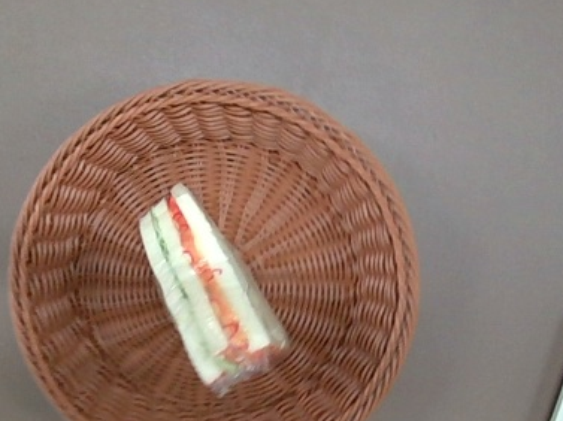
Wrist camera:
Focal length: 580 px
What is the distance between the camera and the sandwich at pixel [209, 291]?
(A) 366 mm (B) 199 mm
(A)
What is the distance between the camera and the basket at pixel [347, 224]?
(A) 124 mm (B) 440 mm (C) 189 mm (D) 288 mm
(B)
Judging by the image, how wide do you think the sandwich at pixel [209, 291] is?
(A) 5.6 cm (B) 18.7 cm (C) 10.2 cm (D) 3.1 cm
(A)
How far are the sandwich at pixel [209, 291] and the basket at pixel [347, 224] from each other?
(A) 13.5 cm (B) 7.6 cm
(A)
